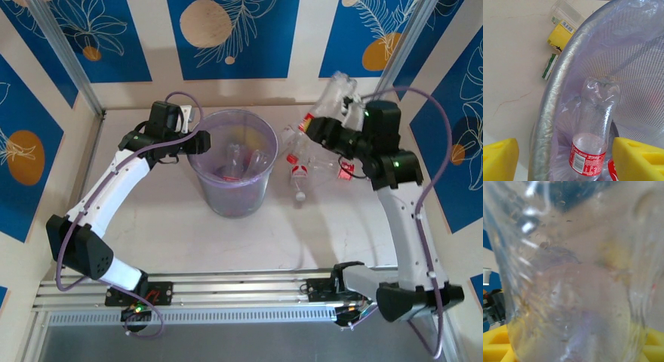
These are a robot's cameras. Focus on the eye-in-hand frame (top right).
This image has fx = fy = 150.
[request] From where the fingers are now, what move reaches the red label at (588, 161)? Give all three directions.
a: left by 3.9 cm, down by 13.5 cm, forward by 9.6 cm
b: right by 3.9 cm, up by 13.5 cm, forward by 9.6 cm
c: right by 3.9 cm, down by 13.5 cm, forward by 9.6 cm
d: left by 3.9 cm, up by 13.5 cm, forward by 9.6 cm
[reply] c
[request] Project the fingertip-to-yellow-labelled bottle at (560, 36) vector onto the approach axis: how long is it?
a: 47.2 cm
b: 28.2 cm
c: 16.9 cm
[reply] b
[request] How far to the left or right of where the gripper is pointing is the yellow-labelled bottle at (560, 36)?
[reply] Left by 0.8 cm
